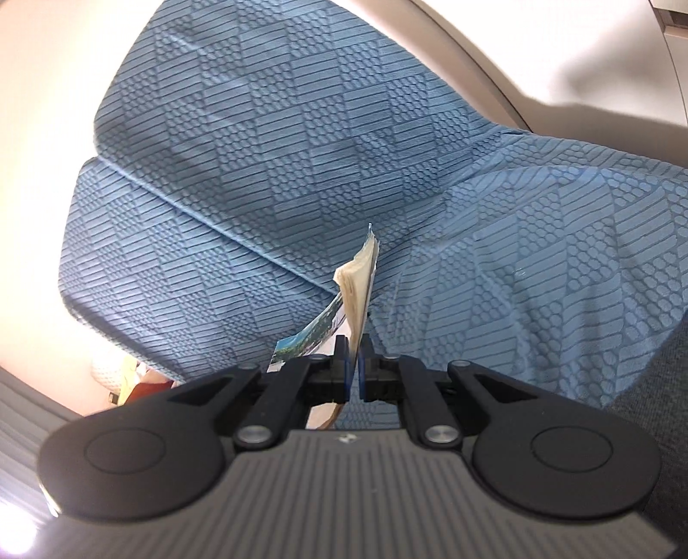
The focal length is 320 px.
Operator: From the point at 544,505, how far is the point at 256,158, in m? Just the number.
Robot: 0.426
Operator: From the point at 405,262, how far is the point at 475,409, in m? Just the number.
Robot: 0.404
Operator: From the point at 568,210, how far is the point at 159,306, in m? Just the number.
Robot: 0.607
